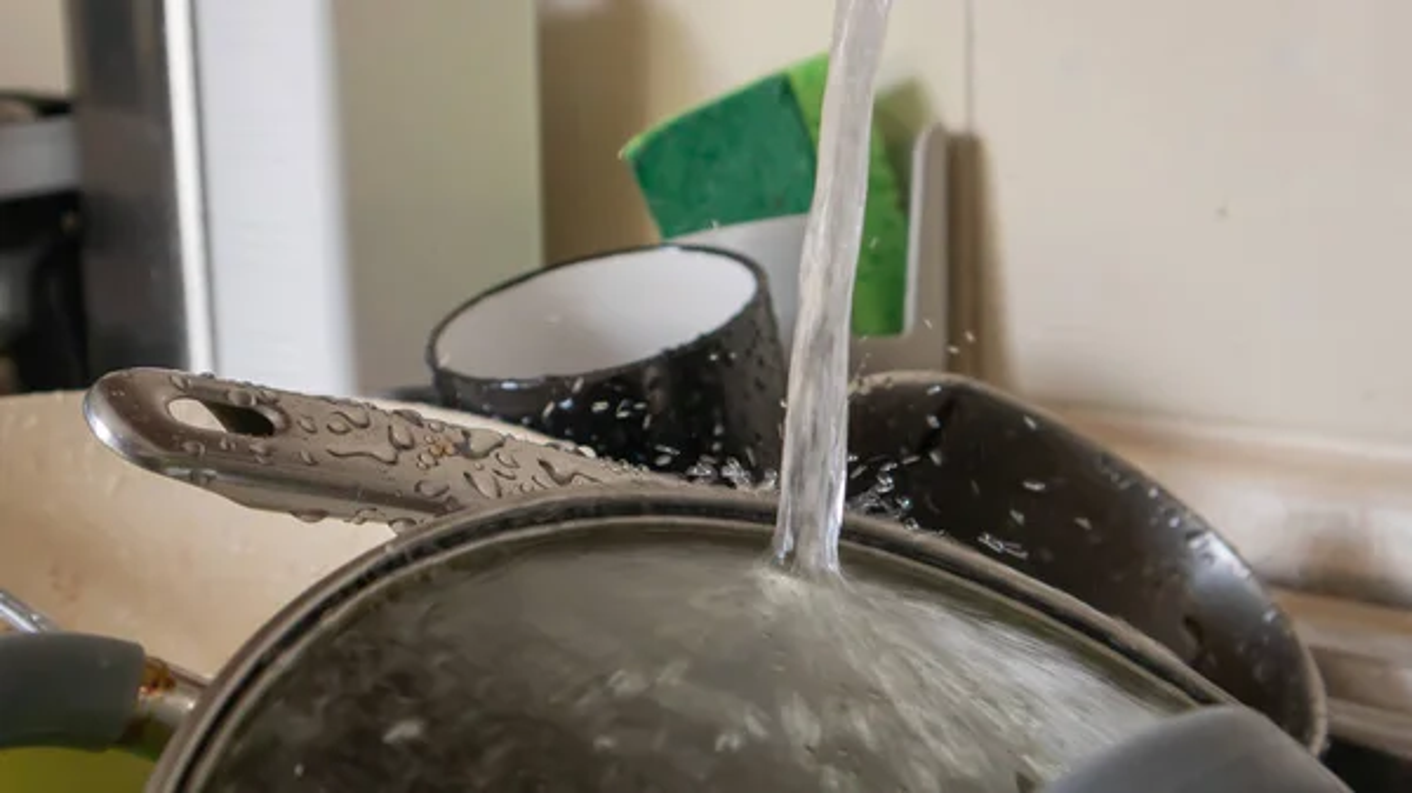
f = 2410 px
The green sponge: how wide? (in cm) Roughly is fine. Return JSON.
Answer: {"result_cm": 6}
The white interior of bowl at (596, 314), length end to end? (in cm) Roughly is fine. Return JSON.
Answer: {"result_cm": 10}
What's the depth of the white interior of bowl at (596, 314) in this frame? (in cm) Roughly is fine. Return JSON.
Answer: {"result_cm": 74}
